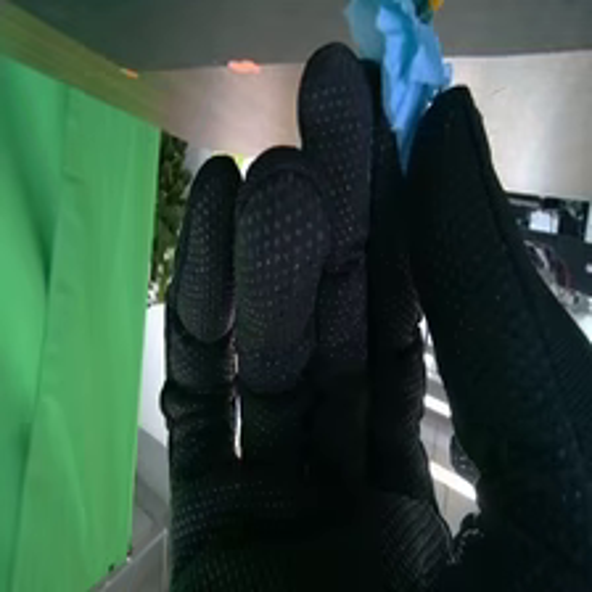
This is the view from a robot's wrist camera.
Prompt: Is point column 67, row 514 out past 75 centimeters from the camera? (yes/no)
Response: Yes

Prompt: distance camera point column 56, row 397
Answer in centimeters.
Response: 103.5 centimeters

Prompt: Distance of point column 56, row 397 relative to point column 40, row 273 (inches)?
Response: 9.9 inches

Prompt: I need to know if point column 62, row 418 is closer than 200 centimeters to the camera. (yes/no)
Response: Yes

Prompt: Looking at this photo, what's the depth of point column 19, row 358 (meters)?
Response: 0.930 meters

